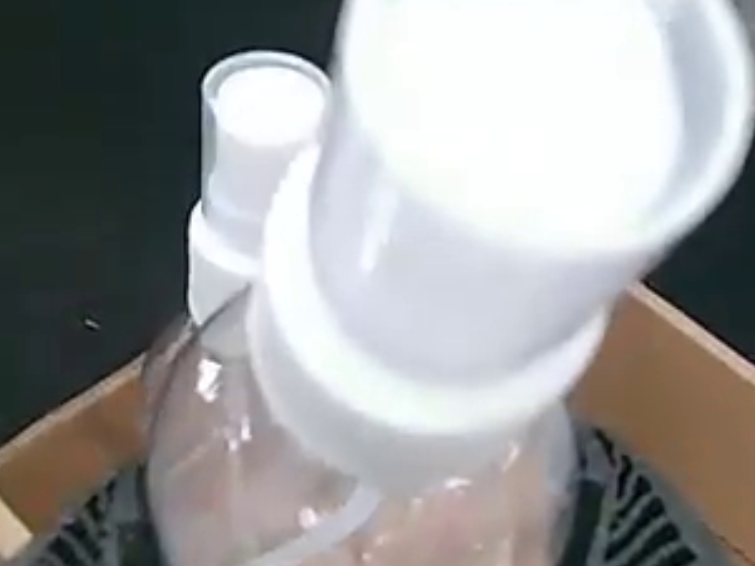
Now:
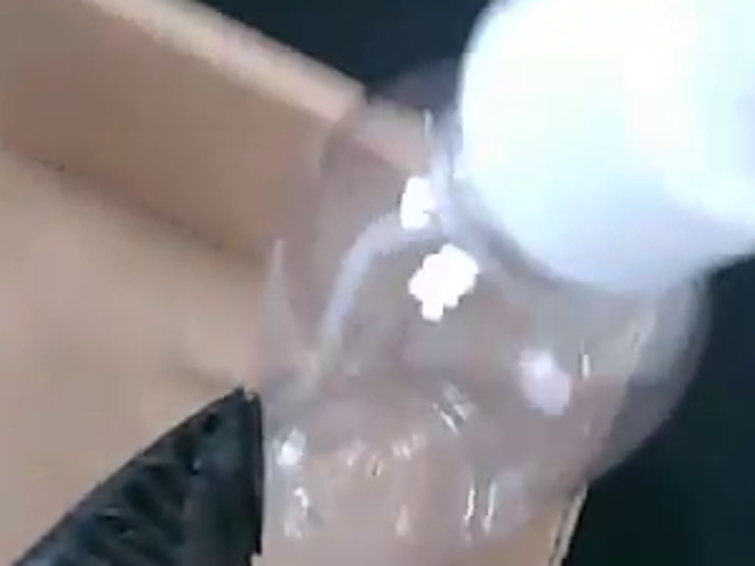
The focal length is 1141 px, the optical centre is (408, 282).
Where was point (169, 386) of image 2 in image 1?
hidden
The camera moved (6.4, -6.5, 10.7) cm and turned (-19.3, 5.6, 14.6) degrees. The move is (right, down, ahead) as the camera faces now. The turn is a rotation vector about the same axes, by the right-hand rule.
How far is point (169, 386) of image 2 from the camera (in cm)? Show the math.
Match in image 1: hidden, so can't triangulate
Depth by eye ≈ 17.9 cm
